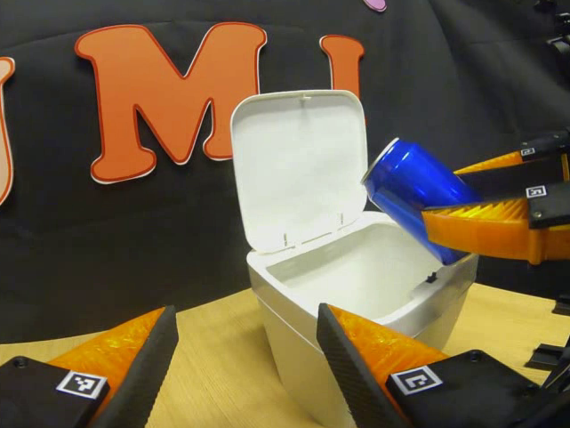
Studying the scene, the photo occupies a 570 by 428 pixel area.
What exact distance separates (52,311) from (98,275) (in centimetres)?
17.3

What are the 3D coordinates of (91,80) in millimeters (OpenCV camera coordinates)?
(-318, -252, 344)

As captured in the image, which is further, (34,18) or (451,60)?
(451,60)

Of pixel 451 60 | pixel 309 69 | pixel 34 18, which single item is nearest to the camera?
pixel 34 18

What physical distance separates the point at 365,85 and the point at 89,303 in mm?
962

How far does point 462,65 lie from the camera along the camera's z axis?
889mm

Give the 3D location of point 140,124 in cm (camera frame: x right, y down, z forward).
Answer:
(-24.8, -17.5, 42.3)

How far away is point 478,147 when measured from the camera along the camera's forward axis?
101.8cm

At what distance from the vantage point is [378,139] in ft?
2.76

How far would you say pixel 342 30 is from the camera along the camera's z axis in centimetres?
61.2

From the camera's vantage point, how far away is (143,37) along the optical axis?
0.36 metres

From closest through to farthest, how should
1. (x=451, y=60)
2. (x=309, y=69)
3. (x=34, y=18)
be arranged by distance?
(x=34, y=18)
(x=309, y=69)
(x=451, y=60)

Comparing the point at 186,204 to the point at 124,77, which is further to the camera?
the point at 186,204

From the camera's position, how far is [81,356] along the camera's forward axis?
77 millimetres

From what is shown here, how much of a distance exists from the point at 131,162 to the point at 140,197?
0.261 ft

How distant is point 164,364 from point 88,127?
453 millimetres

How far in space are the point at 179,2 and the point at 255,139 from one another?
0.41 m

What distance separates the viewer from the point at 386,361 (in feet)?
0.30

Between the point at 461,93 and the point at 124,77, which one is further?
the point at 461,93

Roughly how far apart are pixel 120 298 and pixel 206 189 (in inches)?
13.22

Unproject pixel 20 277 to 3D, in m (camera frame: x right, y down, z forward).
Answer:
(-0.523, 0.167, 0.376)

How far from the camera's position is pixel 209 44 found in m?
0.44

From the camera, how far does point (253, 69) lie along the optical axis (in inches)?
20.12
